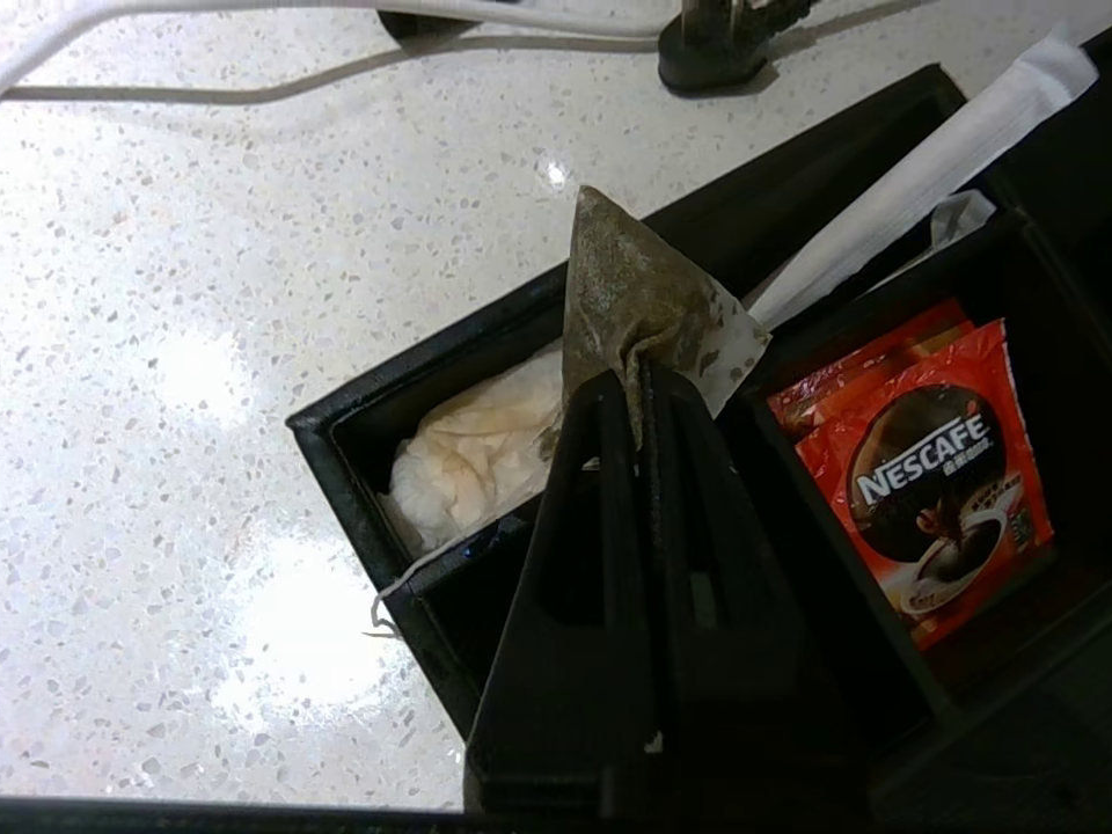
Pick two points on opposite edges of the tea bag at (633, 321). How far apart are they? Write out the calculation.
True span ~ 2.7 cm
Endpoints: (591, 378), (684, 256)
Apparent span = sqrt((684 - 591)**2 + (378 - 256)**2) = 153 px
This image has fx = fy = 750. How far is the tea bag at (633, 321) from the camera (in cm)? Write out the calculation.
Depth = focal length * true span / apparent span = 750 * 2.7 / 153 = 13.2 cm
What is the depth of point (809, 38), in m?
0.29
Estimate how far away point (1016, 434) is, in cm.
18.8
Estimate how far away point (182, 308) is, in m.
0.25
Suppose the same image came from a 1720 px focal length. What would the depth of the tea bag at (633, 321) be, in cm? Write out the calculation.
Depth = focal length * true span / apparent span = 1720 * 2.7 / 153 = 30.4 cm
